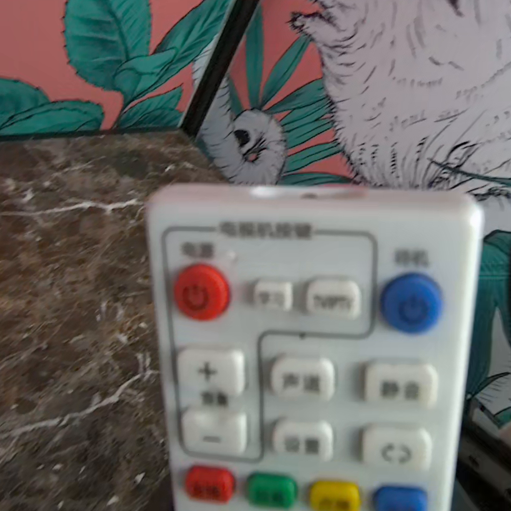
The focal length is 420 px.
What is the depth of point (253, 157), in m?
0.896
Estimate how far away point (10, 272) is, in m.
0.460
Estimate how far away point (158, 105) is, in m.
0.837
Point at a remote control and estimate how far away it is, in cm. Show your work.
Position in the image: (316, 336)
Opposite edges: (165, 407), (461, 407)
Apparent size = 461 - 165 = 296 px
Physical size: about 4.6 cm
Distance from the camera = focal length * physical size / apparent size = 420 * 4.6 / 296 = 6.5 cm
